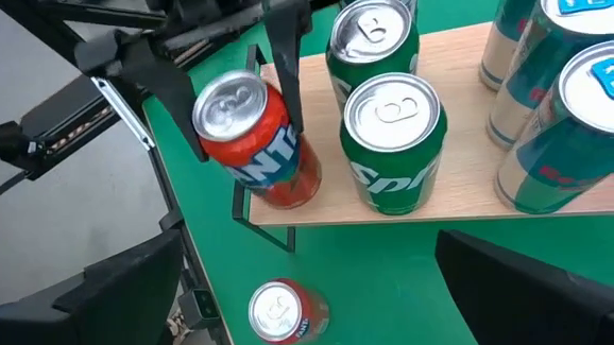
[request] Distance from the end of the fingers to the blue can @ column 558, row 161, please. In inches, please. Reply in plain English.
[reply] The straight-line distance between the gripper tips and the blue can @ column 558, row 161 is 6.7 inches.
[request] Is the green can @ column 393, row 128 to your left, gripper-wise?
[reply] No.
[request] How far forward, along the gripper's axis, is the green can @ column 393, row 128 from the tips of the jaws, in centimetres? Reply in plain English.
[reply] Counting only the direction the gripper points, the green can @ column 393, row 128 is ahead of the jaw tips by 10.4 centimetres.
